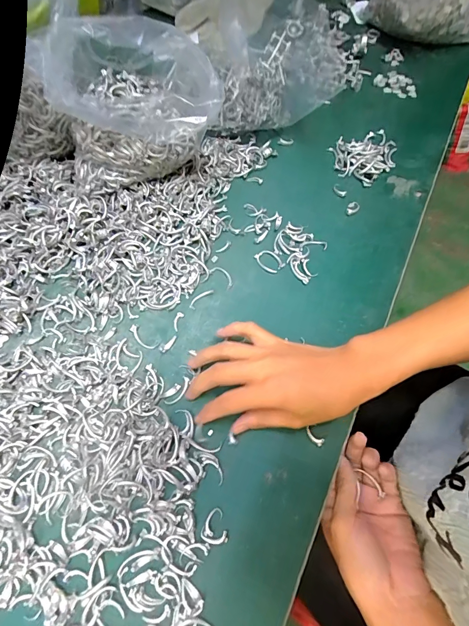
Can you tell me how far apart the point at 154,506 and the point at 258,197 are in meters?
0.339

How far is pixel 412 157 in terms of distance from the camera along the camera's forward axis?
1.535 feet

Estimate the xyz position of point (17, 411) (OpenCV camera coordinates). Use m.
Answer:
(-0.186, 0.084, 0.308)

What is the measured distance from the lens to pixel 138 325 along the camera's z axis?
0.356m

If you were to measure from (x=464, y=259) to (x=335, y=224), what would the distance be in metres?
1.073

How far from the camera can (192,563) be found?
0.862 feet

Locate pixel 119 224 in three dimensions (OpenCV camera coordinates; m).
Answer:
(-0.127, -0.098, 0.398)

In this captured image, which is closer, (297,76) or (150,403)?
(150,403)

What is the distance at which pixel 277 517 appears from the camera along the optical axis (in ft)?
0.921

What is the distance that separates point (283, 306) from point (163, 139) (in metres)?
0.216

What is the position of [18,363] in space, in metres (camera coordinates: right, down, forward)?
(-0.195, 0.045, 0.326)

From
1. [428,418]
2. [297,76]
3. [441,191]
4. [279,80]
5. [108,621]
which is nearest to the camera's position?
[108,621]

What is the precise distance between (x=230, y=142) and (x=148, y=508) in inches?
16.69

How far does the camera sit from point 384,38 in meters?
0.603

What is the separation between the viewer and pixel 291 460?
29.7 centimetres

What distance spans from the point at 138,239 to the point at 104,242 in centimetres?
3.5

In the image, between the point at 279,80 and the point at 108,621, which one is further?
the point at 279,80

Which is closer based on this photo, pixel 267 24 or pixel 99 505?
pixel 99 505

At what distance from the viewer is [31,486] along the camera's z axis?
0.284 m

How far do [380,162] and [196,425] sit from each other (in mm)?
390

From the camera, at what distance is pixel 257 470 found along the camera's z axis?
29.3 cm

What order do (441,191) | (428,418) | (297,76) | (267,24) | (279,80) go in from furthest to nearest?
1. (441,191)
2. (267,24)
3. (297,76)
4. (279,80)
5. (428,418)

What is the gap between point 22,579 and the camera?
258 millimetres
